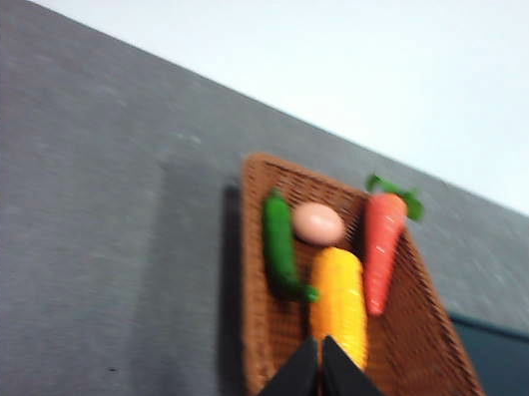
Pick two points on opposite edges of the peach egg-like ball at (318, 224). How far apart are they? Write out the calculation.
Actual size ≈ 4.4 cm
Edges: (318, 203), (318, 245)
Apparent size = 245 - 203 = 42 px
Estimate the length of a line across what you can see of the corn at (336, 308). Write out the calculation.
Actual size ≈ 4.7 cm
Edges: (310, 309), (366, 307)
Apparent size = √((366 - 310)² + (309 - 307)²) = 56 px
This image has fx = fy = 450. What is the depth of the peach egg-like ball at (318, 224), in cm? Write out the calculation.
Depth = focal length × actual size / apparent size = 450 × 4.4 / 42 = 47.1 cm
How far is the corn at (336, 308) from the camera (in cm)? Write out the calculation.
Depth = focal length × actual size / apparent size = 450 × 4.7 / 56 = 37.8 cm
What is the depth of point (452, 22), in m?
0.719
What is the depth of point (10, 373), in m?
0.260
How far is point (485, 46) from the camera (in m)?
0.753
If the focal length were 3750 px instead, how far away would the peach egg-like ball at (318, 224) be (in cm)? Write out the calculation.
Depth = focal length × actual size / apparent size = 3750 × 4.4 / 42 = 392.9 cm
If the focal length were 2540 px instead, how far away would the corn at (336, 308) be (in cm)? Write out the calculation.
Depth = focal length × actual size / apparent size = 2540 × 4.7 / 56 = 213.2 cm
